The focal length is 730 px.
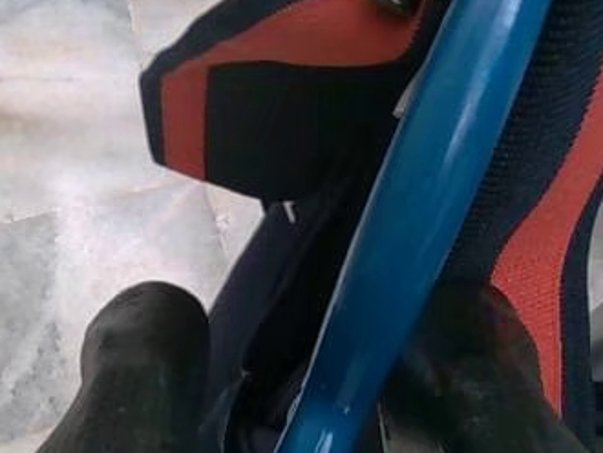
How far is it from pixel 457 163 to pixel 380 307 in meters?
0.02

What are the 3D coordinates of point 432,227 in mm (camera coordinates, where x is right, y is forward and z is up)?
(14, 83, 0)

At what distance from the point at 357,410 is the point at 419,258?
0.02 m

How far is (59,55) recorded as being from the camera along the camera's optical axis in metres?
0.94

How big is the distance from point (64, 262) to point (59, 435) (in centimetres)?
78.7

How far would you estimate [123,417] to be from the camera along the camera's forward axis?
0.07 metres

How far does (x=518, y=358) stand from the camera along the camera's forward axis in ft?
0.27

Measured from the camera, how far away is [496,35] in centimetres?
7.9

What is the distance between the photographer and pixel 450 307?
0.300 ft

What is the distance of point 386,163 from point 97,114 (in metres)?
0.87

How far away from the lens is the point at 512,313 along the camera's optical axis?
0.09 meters

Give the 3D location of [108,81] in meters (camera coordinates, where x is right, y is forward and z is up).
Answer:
(-0.244, 0.934, 0.184)

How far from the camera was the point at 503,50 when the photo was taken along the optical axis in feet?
0.26

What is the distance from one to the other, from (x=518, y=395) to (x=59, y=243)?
0.81 m

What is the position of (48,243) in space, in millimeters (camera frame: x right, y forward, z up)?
(-290, 823, -20)

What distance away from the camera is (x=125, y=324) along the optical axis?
90mm

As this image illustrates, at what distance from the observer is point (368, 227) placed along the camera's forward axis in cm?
8.7
